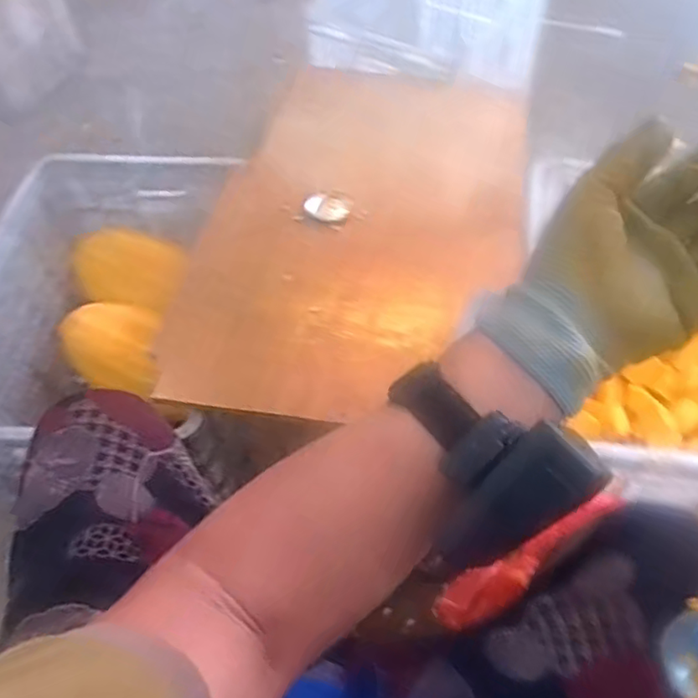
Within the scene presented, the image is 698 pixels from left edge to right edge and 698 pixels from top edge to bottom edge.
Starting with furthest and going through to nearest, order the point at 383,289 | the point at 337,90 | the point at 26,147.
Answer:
the point at 26,147, the point at 337,90, the point at 383,289

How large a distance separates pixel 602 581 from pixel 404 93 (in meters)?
0.926

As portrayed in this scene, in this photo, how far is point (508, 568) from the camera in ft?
1.567

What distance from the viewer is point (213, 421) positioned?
68.1cm

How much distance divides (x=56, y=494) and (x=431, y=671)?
296mm

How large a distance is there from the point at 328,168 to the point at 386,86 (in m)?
0.272

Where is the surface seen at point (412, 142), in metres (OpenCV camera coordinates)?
(0.111, -0.340, 0.993)

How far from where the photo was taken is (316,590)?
244mm

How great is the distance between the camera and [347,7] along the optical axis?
1364 millimetres

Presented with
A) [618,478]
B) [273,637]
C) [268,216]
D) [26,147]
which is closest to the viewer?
[273,637]

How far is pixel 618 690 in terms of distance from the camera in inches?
13.44

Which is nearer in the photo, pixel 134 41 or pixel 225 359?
pixel 225 359

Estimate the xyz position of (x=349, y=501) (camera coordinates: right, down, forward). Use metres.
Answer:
(0.001, 0.064, 0.245)

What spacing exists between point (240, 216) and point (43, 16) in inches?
40.53

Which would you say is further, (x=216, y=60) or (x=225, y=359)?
(x=216, y=60)

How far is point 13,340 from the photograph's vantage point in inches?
35.31

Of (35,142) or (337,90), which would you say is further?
(35,142)

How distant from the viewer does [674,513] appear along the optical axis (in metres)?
0.418

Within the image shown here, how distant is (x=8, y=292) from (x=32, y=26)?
36.27 inches

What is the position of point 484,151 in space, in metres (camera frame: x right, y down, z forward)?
(0.225, -0.320, 0.960)

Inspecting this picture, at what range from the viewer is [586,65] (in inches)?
72.69

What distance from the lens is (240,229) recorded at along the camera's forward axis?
33.24 inches

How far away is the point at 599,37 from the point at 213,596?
207.7 centimetres
